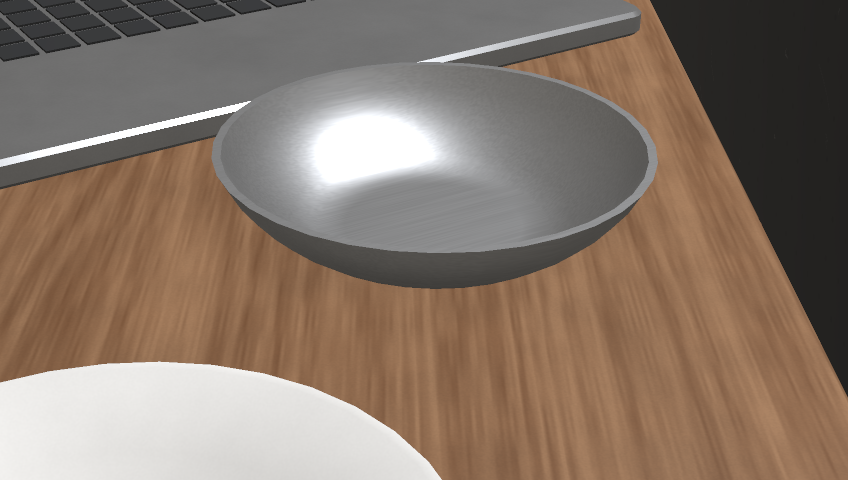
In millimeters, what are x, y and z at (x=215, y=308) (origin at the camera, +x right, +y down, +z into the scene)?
(-67, 22, 437)

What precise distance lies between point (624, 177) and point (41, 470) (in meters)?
0.22

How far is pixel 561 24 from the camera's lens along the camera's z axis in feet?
2.09

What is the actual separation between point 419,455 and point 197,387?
67 mm

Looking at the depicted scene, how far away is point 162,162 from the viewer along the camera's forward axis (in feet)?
1.74

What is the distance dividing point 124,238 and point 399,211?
9.7 centimetres

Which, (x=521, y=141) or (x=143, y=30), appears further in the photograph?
(x=143, y=30)

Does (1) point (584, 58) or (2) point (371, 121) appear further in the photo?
(1) point (584, 58)

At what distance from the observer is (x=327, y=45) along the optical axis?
1.998 feet

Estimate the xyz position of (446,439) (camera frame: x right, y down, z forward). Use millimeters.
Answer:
(6, 55, 378)

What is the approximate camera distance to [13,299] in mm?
440

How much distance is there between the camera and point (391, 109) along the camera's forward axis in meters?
0.53

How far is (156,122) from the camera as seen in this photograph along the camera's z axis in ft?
1.75

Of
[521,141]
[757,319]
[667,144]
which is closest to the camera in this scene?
[757,319]

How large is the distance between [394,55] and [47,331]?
0.23 meters

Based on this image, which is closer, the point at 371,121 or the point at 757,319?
the point at 757,319

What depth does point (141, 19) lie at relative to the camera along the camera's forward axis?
63.3 centimetres

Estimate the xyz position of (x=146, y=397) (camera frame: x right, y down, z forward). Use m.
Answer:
(-0.074, 0.042, 0.363)

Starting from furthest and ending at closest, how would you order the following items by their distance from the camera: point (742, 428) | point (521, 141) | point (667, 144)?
1. point (667, 144)
2. point (521, 141)
3. point (742, 428)

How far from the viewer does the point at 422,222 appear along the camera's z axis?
481 mm

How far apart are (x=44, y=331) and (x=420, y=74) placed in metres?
0.18

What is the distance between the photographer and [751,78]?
2.413ft

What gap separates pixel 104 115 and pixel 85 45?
0.08 meters
